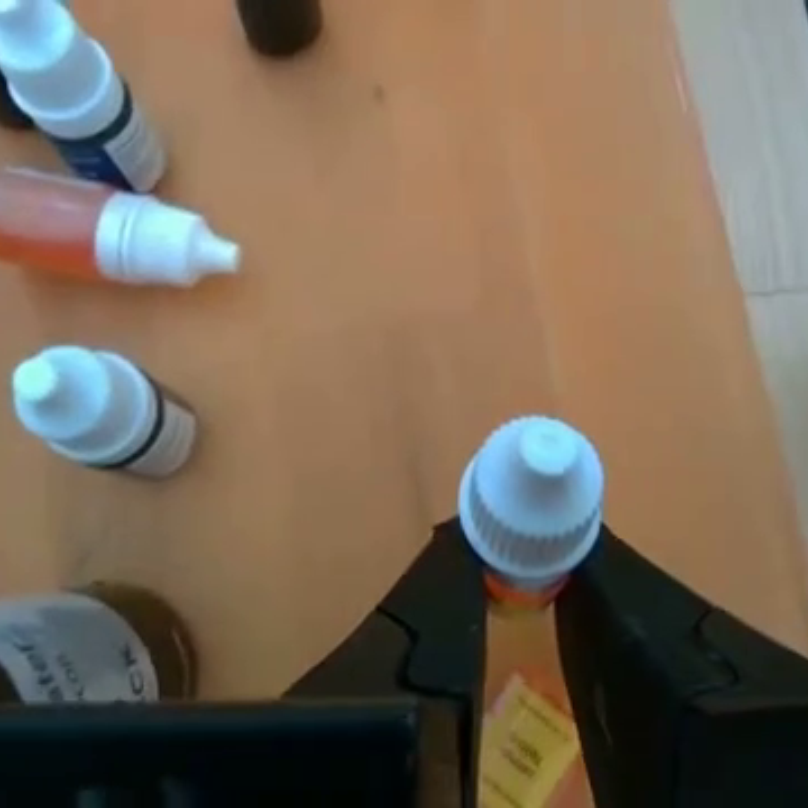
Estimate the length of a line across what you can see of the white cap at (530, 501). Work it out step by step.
True span ≈ 1.7 cm
Opposite edges: (458, 501), (602, 501)
Apparent span = 602 - 458 = 144 px
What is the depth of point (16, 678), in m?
0.09
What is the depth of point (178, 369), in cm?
15.2
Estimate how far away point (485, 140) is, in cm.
16.2
